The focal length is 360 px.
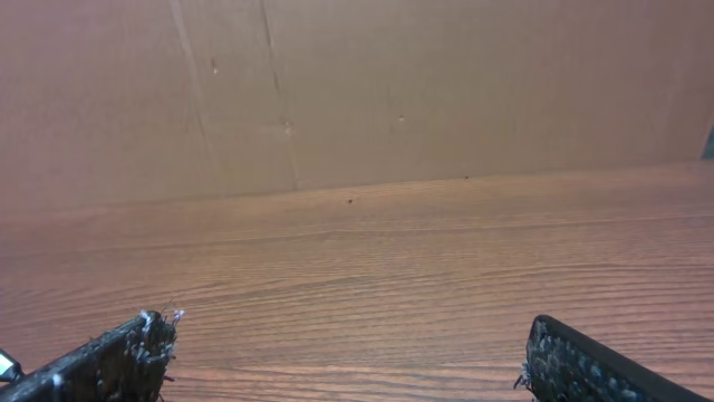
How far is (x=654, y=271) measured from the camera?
1.186ft

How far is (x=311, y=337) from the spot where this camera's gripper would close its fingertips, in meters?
0.27

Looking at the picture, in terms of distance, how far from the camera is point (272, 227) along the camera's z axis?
21.49 inches

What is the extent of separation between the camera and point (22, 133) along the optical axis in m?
0.66

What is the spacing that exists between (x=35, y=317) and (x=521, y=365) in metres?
0.52

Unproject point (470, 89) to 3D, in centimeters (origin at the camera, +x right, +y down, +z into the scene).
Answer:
(18.2, -17.1, 56.4)

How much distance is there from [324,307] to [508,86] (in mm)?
434

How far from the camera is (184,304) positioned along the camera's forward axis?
0.41 m

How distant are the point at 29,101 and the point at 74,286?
393mm

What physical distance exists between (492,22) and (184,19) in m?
0.47

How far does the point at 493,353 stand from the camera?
0.983ft

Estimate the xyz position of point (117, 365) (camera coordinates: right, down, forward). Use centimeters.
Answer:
(-4.8, 3.4, 7.3)

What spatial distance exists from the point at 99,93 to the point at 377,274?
1.879 ft

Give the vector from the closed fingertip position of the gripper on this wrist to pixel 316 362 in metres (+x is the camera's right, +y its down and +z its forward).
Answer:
(-0.032, 0.107, 0.219)

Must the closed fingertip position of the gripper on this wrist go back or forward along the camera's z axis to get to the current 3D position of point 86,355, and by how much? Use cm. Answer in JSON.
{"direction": "back", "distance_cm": 2.8}

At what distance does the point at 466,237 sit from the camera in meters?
0.46

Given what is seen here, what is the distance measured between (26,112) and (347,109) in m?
0.58

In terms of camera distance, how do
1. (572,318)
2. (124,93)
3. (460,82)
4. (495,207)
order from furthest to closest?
(124,93)
(460,82)
(495,207)
(572,318)

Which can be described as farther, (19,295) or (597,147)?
(597,147)

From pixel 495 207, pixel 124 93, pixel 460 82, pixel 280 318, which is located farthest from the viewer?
pixel 124 93

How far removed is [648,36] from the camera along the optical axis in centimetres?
51.1

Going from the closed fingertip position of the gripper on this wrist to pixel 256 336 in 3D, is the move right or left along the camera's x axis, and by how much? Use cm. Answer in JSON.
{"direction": "left", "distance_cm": 9.4}

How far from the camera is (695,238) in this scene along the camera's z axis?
0.40m

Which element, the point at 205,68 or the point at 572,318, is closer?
the point at 572,318

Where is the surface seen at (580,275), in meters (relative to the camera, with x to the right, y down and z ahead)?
(0.234, 0.078, 0.370)

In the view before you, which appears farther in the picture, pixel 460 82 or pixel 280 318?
pixel 460 82

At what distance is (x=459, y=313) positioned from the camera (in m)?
0.34
